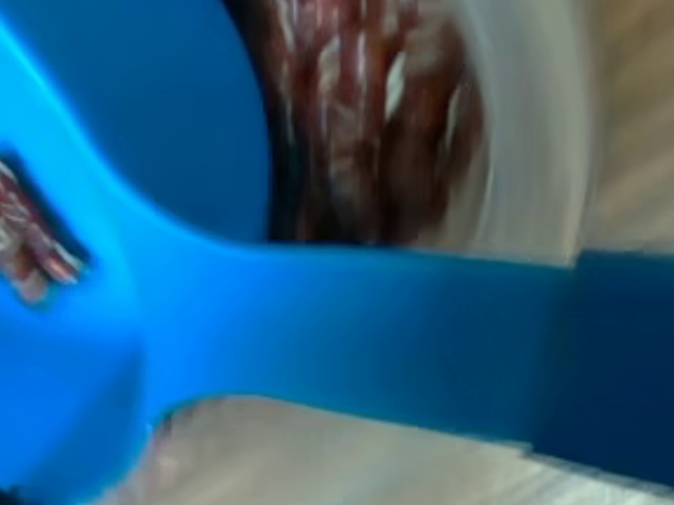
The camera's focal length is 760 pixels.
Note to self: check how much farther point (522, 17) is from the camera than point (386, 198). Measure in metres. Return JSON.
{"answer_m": 0.026}
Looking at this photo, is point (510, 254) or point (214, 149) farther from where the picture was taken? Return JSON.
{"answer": "point (510, 254)"}
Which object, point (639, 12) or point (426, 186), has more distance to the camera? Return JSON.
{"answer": "point (639, 12)"}
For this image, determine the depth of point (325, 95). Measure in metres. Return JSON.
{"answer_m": 0.100}
